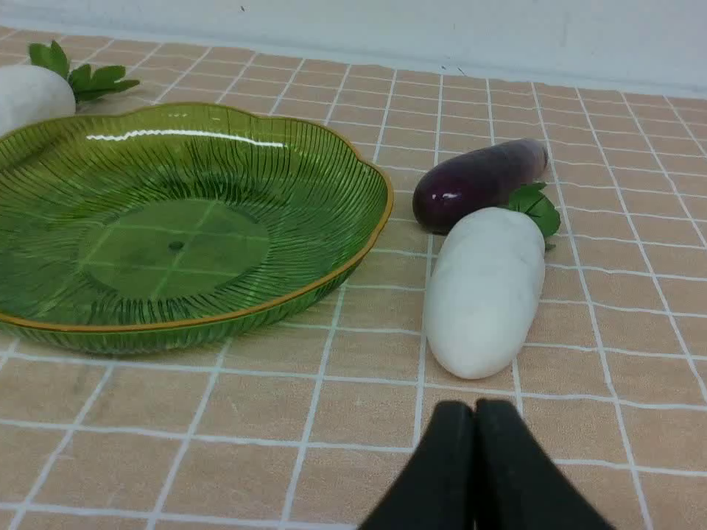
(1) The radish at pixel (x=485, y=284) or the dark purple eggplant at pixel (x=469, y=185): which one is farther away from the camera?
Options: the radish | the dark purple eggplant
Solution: the dark purple eggplant
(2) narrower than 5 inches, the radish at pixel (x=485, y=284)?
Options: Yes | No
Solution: Yes
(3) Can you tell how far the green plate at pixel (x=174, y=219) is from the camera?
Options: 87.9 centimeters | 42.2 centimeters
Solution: 42.2 centimeters
